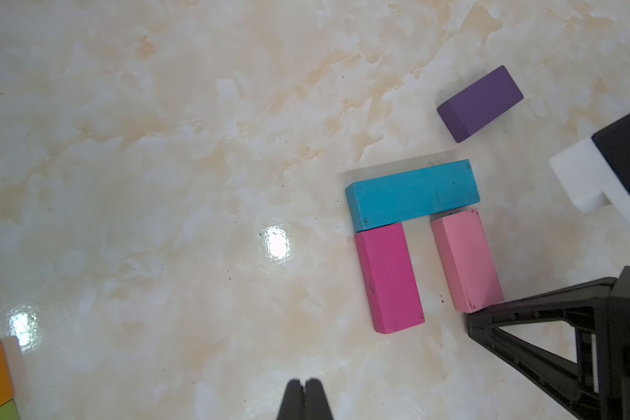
### Please estimate the real-world length of the purple block near (493,93), taking its longest visible dimension.
I'd put the purple block near (493,93) at 63 mm.

### To pick up the purple block near (493,93), how wide is it across?
29 mm

### Determine the physical width of the magenta block near (381,246).
The magenta block near (381,246): about 32 mm.

### Depth to the magenta block near (381,246), please.
208 mm, roughly.

